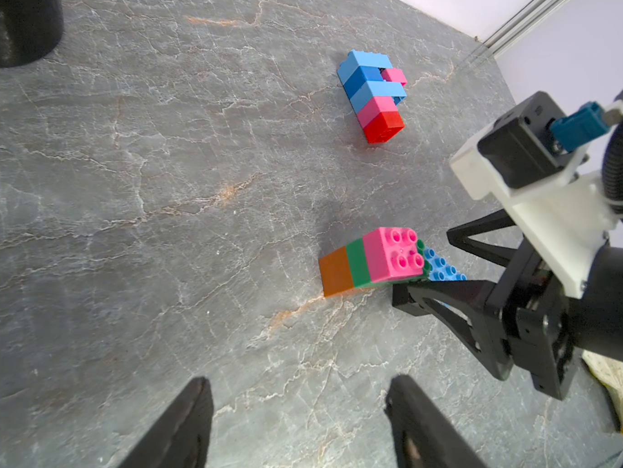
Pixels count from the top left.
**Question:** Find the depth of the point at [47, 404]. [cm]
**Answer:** Roughly 15.2 cm.

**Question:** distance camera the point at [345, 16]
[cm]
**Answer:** Its depth is about 42.4 cm.

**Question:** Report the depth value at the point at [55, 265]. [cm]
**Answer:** I'd say 16.9 cm.

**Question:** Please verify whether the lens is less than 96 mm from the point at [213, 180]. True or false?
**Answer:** false

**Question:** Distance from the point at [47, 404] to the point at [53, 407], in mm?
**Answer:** Roughly 3 mm in a straight line.

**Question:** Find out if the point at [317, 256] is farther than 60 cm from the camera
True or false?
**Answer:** false

